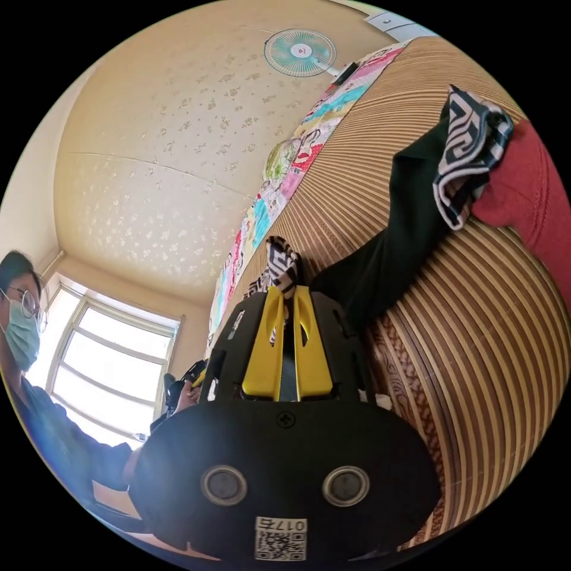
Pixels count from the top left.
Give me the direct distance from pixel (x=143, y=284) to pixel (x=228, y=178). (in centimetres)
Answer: 157 cm
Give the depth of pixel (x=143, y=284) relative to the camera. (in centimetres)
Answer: 155 cm
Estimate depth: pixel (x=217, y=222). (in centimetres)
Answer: 122 cm
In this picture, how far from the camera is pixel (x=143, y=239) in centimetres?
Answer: 119 cm
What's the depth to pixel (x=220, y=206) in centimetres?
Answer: 113 cm
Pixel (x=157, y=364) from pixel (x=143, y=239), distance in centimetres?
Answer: 130 cm
